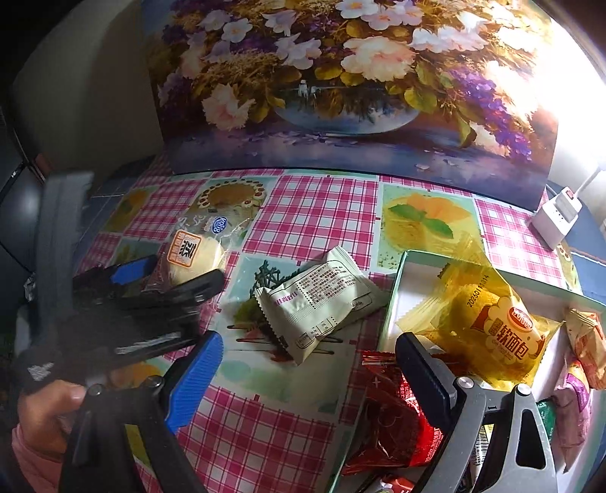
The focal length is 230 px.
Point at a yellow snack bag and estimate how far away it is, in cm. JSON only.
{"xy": [474, 315], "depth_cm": 9.6}
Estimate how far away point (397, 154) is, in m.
0.233
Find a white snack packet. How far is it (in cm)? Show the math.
Location: (331, 295)
Edge pixels: (272, 330), (360, 270)
Size in pixels = sqrt((360 - 272)**2 + (330 - 270)**2) = 107 px
Actual size ~ 8.6 cm
Depth = focal length * actual size / size in pixels = 230 * 8.6 / 107 = 18.5 cm
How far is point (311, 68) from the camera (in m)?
0.190
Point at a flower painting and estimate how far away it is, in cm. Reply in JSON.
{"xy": [421, 89], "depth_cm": 17.1}
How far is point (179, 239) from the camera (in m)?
0.183
